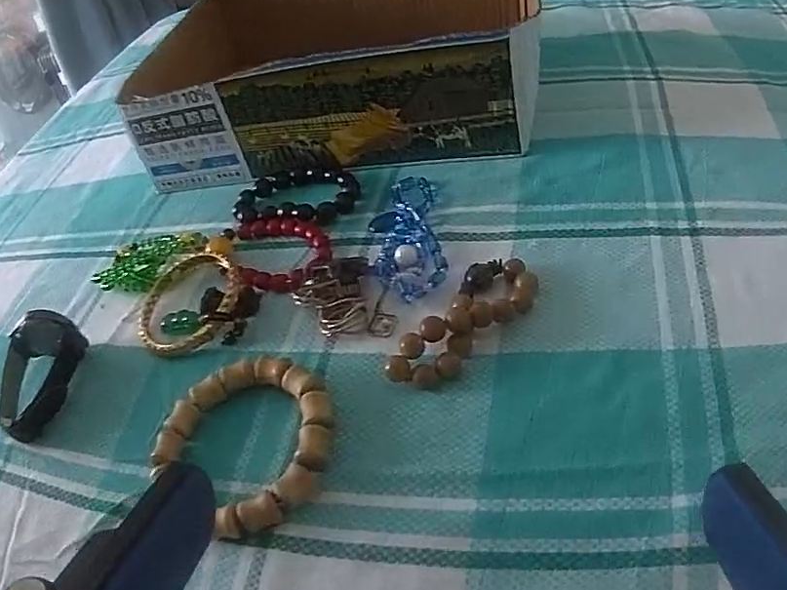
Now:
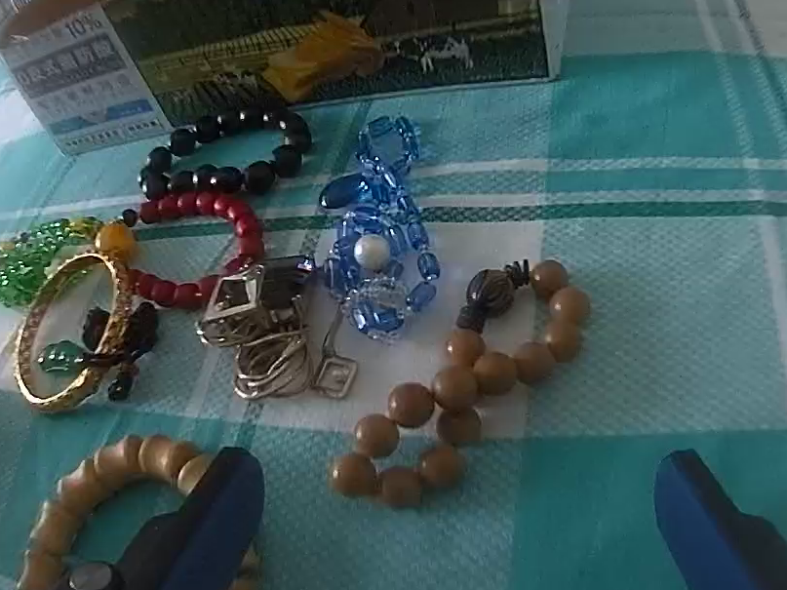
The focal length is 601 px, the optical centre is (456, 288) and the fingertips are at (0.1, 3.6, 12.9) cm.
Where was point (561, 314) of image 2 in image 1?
[521, 287]
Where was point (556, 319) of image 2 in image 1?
[518, 289]
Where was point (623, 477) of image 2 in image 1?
[556, 372]
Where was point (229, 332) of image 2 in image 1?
[314, 299]
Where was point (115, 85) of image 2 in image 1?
[212, 142]
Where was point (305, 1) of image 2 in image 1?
[361, 96]
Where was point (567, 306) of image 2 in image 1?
[524, 283]
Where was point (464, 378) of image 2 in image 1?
[464, 315]
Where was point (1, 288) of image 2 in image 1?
[120, 279]
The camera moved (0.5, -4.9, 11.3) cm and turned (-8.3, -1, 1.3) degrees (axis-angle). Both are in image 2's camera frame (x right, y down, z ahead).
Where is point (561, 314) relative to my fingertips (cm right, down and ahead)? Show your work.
Same point in image 1: (521, 287)
Lens distortion: small
Without the rotation = (521, 287) rotated by (8.3, 1, -1.3) degrees = (531, 198)
Shift in y = 198 - 314 = -116 px
Pixels from centre = 198 - 288 = -90 px
Depth = (focal length * move down - pixels from centre * move ahead) / shift = (601 * (-4.9) - (-90) * 11.3) / (-116) = (-2944.9 - (-1017)) / (-116) = -1927.9 / (-116) = 16.6 cm
Right of the camera = (x - centre x) * depth / focal length = (561 - 456) * 16.6 / 601 = 2.9 cm
Down from the camera = (y - centre y) * depth / focal length = (314 - 288) * 16.6 / 601 = 0.7 cm
Offset = (right, down, depth) - fingertips = (2.9, 0.7, 16.6) - (0.1, 3.6, 12.9) = (2.8, -2.9, 3.7) cm
Between the fingers? no
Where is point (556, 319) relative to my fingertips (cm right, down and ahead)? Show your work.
Same point in image 1: (518, 289)
Lens distortion: small
Without the rotation = (518, 289) rotated by (8.3, 1, -1.3) degrees = (528, 200)
Shift in y = 200 - 319 = -119 px
Pixels from centre = 200 - 288 = -88 px
Depth = (focal length * move down - pixels from centre * move ahead) / shift = (601 * (-4.9) - (-88) * 11.3) / (-119) = (-2944.9 - (-994.4)) / (-119) = -1950.5 / (-119) = 16.4 cm
Right of the camera = (x - centre x) * depth / focal length = (556 - 456) * 16.4 / 601 = 2.7 cm
Down from the camera = (y - centre y) * depth / focal length = (319 - 288) * 16.4 / 601 = 0.8 cm
Offset = (right, down, depth) - fingertips = (2.7, 0.8, 16.4) - (0.1, 3.6, 12.9) = (2.6, -2.8, 3.5) cm
Between the fingers? no
